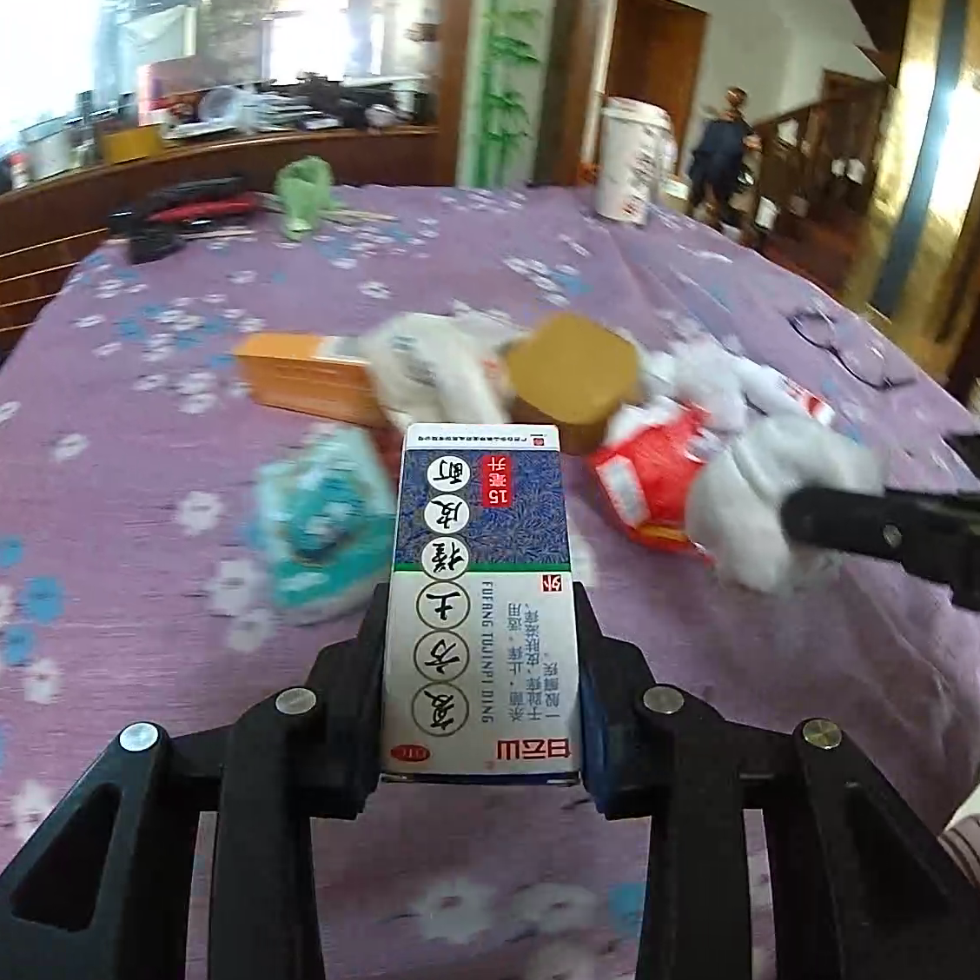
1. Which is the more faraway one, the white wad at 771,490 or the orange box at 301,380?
The orange box.
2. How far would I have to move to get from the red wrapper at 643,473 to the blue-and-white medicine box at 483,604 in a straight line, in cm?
About 17.0 centimetres.
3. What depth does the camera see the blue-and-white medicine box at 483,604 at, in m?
About 0.095 metres.
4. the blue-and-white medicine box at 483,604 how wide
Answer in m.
About 0.034 metres.
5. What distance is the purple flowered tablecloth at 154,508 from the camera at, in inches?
About 8.7 inches.
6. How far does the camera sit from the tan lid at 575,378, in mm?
About 266 millimetres.
